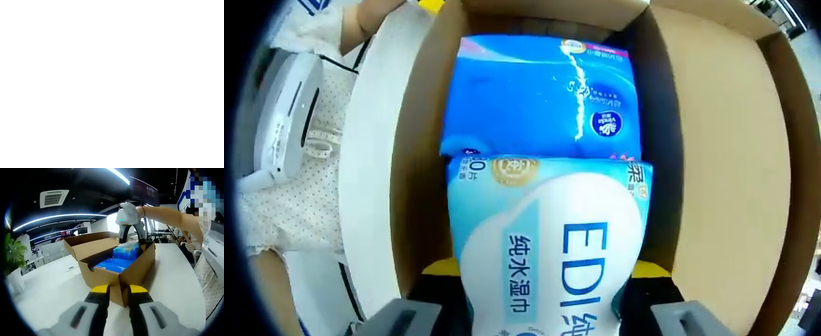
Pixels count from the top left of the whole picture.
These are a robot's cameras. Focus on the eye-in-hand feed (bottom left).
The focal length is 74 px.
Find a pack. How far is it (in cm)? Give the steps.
Position in the image: (126, 250)
Edges: (113, 248), (138, 251)
Apparent size = √((138 − 113)² + (251 − 248)²) = 25 px
True size ≈ 8.9 cm
Depth = focal length × true size ÷ apparent size = 74 × 8.9 ÷ 25 = 26.3 cm
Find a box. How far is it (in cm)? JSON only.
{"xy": [105, 274], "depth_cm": 12.2}
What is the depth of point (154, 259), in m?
0.315
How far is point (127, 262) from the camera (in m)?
0.222
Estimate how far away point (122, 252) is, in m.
0.250
